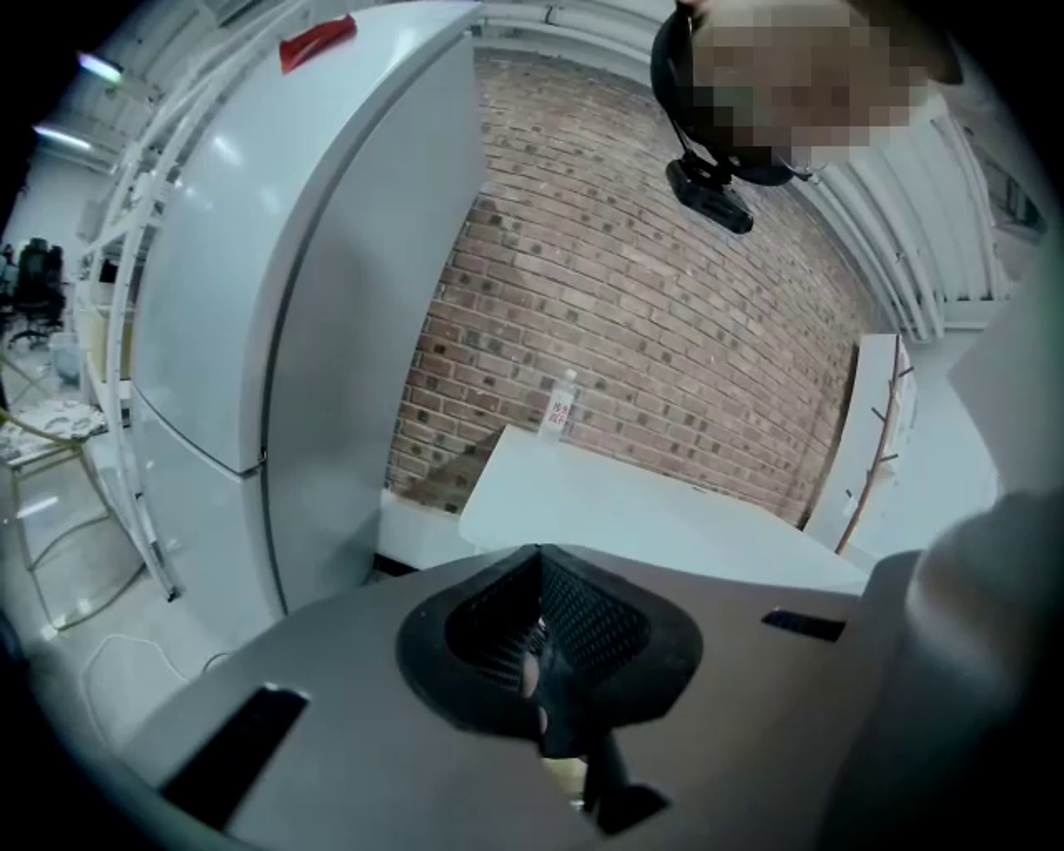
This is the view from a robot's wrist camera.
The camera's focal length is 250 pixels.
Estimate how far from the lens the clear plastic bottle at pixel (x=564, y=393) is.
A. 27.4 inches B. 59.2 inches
A
